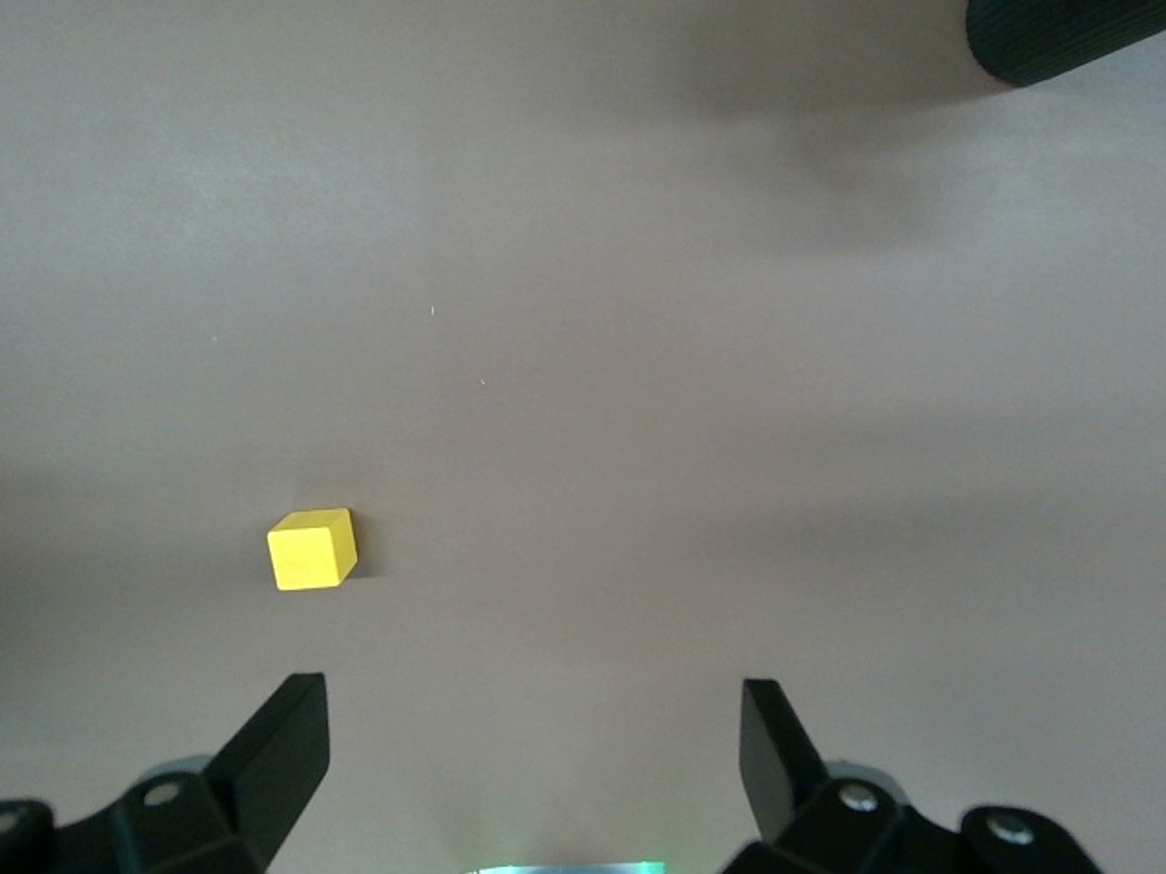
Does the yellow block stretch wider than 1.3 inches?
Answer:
Yes.
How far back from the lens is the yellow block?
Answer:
I'd estimate 21.2 inches.
